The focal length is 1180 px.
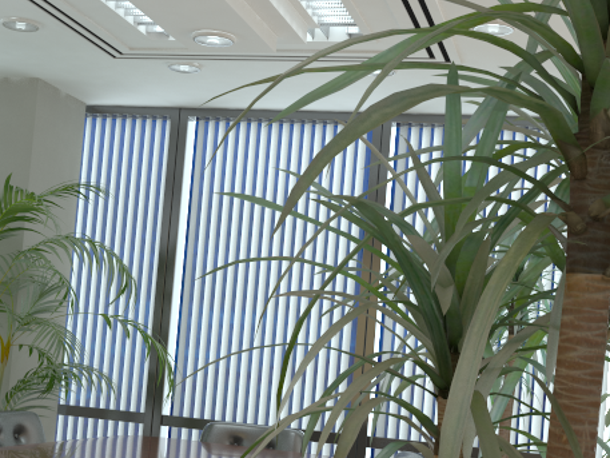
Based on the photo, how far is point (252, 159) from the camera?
8.63m

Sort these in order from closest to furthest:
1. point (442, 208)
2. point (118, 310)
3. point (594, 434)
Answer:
1. point (594, 434)
2. point (442, 208)
3. point (118, 310)

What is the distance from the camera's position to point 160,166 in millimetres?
8859

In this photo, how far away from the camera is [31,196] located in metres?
6.78

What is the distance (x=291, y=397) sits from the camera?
841 cm

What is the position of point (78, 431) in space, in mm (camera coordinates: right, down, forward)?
(-1706, 1526, 8728)

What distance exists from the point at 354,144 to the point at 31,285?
2.49 meters

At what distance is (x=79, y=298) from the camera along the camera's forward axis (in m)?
8.88

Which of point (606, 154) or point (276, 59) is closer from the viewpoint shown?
point (606, 154)

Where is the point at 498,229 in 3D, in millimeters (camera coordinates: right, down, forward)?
(205, 1, 1262)

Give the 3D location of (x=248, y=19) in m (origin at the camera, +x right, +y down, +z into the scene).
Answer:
(-0.27, -1.00, 5.69)

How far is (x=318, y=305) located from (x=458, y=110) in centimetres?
718

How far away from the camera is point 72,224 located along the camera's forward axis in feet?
28.6

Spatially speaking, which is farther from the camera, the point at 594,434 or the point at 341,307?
the point at 341,307

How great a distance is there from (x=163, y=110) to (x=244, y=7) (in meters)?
3.22

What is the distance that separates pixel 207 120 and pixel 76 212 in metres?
1.24

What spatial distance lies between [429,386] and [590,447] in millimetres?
7091

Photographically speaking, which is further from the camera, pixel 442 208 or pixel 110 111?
pixel 110 111

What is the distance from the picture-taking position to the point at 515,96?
109cm

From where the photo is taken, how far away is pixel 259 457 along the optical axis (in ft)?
20.0

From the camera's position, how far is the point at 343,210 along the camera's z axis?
1159 millimetres

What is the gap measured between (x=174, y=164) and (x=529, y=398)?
304 centimetres

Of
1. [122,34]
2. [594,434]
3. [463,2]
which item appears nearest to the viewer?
[594,434]
